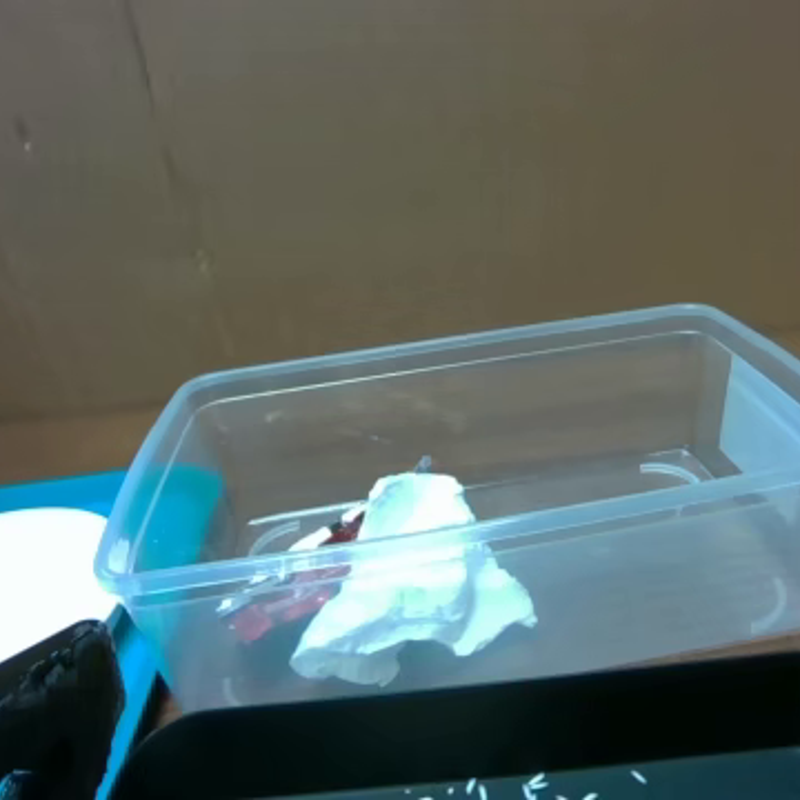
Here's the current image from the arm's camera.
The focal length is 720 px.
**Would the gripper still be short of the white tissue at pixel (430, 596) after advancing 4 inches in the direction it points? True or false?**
true

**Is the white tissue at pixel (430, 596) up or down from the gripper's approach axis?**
Move down.

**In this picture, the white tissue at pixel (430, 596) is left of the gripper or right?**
That's left.

